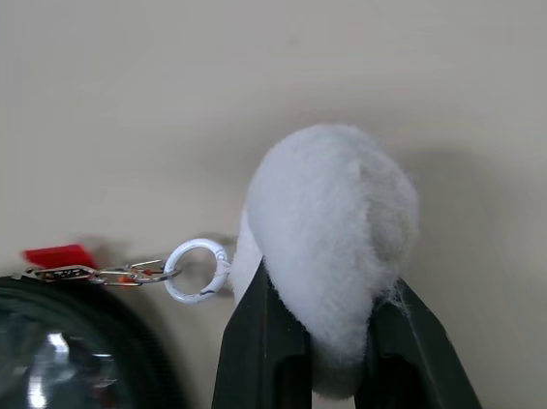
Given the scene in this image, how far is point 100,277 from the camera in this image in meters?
0.14

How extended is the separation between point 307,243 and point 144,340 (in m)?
0.10

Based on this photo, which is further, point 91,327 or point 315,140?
point 91,327

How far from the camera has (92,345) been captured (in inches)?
5.05

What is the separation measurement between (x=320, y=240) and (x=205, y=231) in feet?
0.27

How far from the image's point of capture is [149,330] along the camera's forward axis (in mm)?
137

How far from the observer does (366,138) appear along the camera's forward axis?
0.246 feet

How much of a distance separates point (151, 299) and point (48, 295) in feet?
0.12

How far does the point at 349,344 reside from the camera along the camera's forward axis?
6.3 centimetres

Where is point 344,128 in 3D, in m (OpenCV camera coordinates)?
(0.014, -0.015, 0.075)

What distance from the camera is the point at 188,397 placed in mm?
128

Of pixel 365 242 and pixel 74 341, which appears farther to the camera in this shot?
pixel 74 341

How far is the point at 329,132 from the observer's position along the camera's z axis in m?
0.07

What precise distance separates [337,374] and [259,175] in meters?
0.04

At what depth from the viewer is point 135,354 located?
0.420ft

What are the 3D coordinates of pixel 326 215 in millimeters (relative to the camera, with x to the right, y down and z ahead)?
(9, 2, 63)

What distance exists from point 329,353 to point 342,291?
0.01 meters

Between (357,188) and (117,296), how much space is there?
0.11m

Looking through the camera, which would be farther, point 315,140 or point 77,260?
point 77,260

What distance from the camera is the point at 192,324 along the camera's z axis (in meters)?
0.13

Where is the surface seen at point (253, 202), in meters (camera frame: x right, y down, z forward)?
(-0.004, 0.000, 0.075)
